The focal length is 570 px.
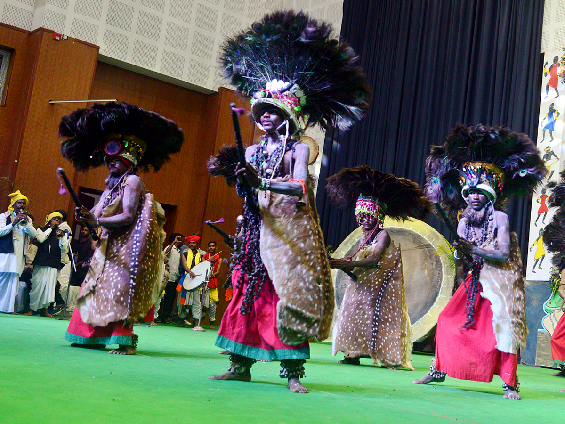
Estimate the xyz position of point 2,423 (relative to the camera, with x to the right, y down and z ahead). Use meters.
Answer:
(-0.88, 0.66, 1.78)

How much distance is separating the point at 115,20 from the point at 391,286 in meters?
9.34

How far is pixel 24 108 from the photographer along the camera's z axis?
1110cm

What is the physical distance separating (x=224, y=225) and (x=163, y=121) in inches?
350

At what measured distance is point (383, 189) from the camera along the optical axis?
6230 mm

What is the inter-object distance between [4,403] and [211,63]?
12445mm

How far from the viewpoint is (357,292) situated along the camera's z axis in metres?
6.10

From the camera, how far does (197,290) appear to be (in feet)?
35.3

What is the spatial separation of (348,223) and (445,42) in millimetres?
4416

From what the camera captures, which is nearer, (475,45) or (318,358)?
(318,358)

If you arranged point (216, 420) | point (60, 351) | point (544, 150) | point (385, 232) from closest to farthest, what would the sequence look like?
1. point (216, 420)
2. point (60, 351)
3. point (385, 232)
4. point (544, 150)

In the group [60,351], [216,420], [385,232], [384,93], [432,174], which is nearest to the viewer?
[216,420]

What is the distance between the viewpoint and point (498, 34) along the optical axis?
11172mm

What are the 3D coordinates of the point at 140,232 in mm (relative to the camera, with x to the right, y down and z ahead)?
(-1151, 162, 4594)

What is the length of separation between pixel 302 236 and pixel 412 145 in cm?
923

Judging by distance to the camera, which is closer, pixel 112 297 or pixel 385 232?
pixel 112 297

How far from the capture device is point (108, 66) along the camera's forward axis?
12.7 meters

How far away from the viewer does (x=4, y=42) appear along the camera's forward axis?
11203mm

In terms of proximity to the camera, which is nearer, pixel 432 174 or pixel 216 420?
pixel 216 420

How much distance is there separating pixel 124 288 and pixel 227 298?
654 centimetres

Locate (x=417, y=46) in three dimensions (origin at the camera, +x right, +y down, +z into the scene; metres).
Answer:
(2.99, -3.66, 12.62)

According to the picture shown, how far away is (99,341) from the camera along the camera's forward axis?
14.7ft

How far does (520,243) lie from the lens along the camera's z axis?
10.1m
